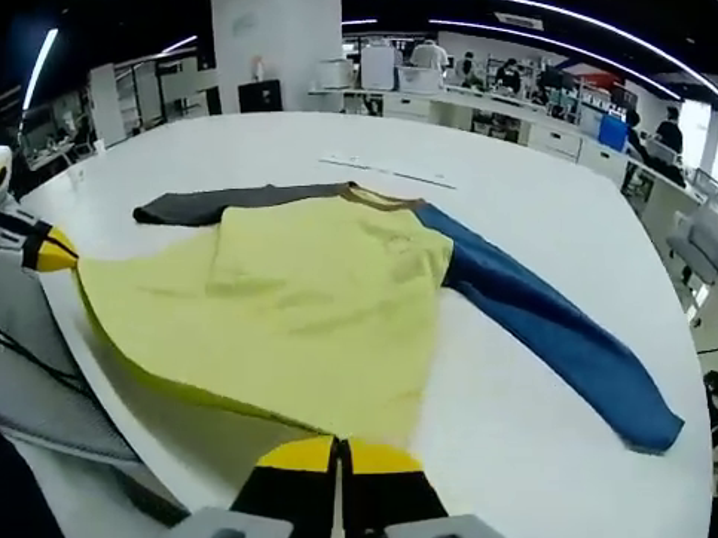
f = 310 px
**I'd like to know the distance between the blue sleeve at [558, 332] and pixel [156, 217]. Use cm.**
About 57.1 cm

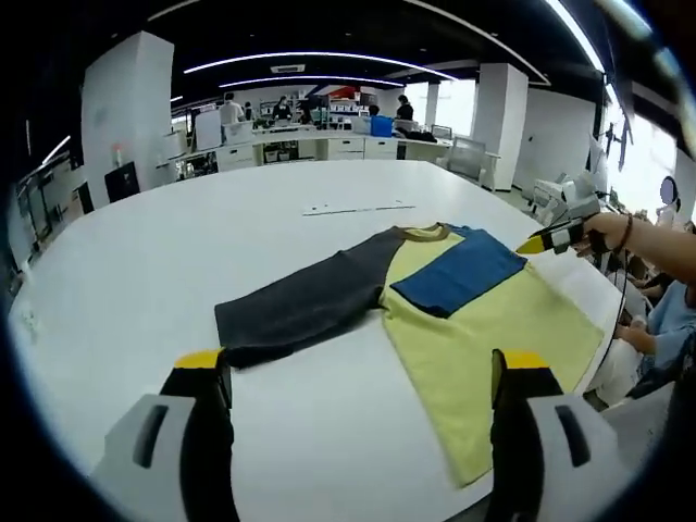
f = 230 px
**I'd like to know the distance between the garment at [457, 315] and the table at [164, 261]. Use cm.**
About 51.1 cm

